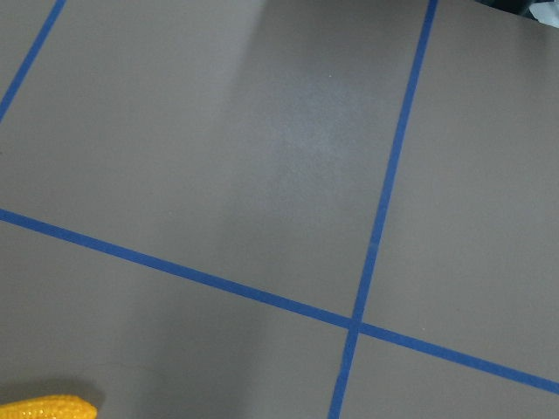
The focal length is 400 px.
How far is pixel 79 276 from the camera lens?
0.375m

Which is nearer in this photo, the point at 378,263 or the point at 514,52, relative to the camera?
the point at 378,263

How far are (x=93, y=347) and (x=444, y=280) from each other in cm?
33.5

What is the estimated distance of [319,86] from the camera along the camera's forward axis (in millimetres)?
437

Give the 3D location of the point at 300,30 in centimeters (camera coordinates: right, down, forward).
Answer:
(2.3, -19.9, 45.2)

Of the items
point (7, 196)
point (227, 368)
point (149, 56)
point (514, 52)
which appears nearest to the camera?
point (227, 368)

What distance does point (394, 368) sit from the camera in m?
0.374

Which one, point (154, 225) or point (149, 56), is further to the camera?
point (149, 56)

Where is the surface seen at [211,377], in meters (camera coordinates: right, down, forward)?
(-0.061, 0.152, 0.362)

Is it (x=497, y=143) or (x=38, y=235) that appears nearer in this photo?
(x=38, y=235)

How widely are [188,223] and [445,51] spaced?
1.133ft

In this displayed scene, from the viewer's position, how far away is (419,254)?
40.1 centimetres

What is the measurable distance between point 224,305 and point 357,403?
0.149m

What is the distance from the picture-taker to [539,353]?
15.16 inches

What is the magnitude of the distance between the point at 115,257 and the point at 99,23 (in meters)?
0.259

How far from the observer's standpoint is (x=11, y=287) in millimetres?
369

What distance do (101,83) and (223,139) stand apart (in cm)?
14.2

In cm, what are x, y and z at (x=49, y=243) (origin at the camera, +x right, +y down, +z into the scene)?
(-21.7, 3.4, 38.0)

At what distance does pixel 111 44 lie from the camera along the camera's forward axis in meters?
0.433

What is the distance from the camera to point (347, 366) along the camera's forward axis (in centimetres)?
37.1

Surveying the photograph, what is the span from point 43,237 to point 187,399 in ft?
0.663

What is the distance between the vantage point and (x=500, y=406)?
1.218 ft

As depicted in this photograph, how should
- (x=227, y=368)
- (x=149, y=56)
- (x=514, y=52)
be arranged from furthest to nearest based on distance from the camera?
(x=514, y=52), (x=149, y=56), (x=227, y=368)
